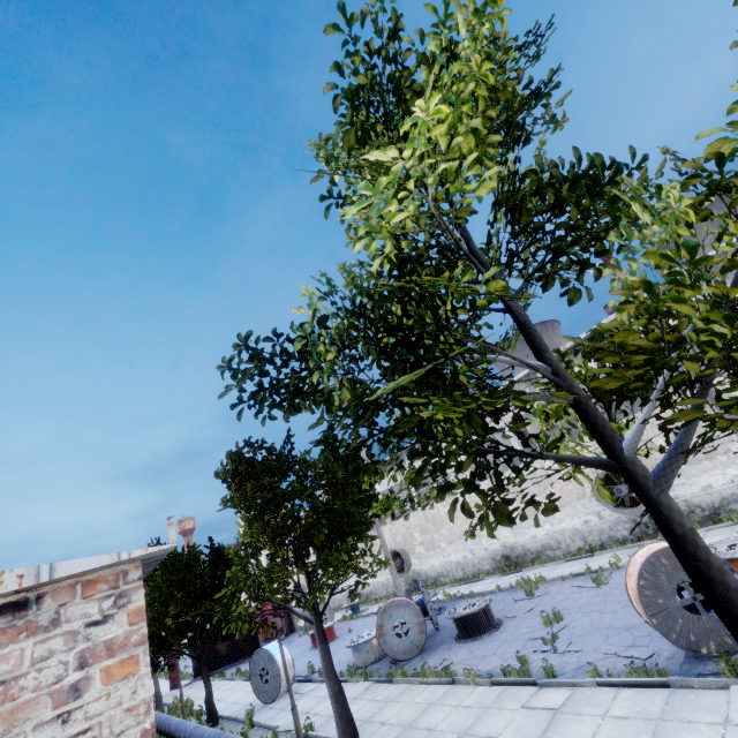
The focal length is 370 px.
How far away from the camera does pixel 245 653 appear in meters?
30.2

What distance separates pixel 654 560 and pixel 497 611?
33.6 feet

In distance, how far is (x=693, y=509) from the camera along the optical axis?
16562mm

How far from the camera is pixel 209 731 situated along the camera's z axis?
11008mm

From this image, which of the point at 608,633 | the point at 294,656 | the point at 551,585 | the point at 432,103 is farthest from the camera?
the point at 294,656

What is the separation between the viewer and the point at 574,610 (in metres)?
12.9

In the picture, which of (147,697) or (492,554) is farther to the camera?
(492,554)

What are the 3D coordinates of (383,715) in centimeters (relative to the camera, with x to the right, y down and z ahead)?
(42, 1018, 1084)

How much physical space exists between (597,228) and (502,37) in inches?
104

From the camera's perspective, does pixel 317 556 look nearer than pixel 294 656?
Yes

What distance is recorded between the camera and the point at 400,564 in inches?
1166

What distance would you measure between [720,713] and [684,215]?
329 inches

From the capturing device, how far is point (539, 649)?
1094 centimetres

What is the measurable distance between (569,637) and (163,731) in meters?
15.4

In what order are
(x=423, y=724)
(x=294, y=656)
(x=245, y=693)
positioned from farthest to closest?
(x=294, y=656), (x=245, y=693), (x=423, y=724)

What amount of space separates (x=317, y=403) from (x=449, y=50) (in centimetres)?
436

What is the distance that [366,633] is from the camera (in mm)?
17578

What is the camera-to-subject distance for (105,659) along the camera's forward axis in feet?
10.3

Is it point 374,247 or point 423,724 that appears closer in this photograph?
point 374,247

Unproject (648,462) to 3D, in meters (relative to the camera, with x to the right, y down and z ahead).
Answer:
(13.50, 4.54, 17.81)

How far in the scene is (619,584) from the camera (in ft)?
44.9

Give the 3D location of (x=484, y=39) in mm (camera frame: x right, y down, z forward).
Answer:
(1503, -4269, 4785)

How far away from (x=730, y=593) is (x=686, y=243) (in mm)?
3101
